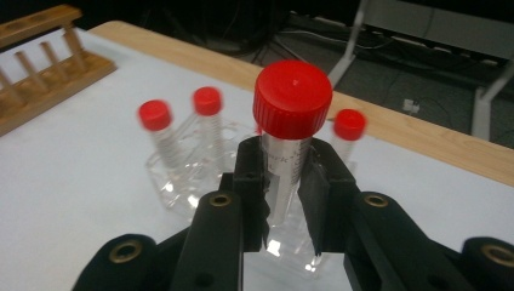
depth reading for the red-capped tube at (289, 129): 6.1 cm
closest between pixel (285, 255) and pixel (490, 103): pixel (285, 255)
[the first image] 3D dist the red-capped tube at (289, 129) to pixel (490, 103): 180.7 cm
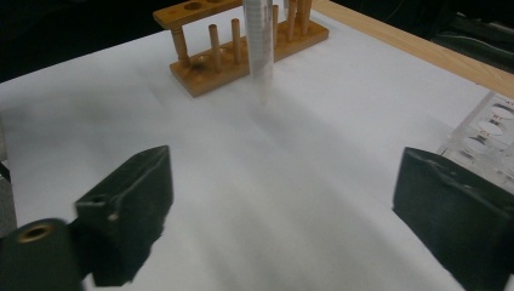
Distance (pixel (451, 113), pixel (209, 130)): 27.8 cm
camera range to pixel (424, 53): 42.0 cm
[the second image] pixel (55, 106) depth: 32.7 cm
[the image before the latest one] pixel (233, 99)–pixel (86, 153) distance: 19.6 cm
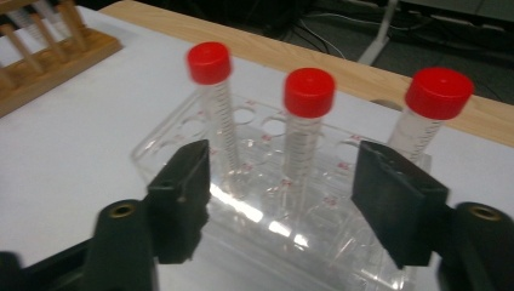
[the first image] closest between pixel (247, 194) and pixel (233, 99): pixel (247, 194)
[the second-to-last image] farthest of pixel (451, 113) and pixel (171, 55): pixel (171, 55)
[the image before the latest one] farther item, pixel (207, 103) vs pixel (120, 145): pixel (207, 103)
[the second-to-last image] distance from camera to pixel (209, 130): 29.4 cm
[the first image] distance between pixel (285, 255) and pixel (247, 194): 18.4 cm
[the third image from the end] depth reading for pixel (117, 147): 31.4 cm
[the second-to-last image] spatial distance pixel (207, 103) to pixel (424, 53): 35.7 cm
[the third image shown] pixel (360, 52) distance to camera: 145.9 cm
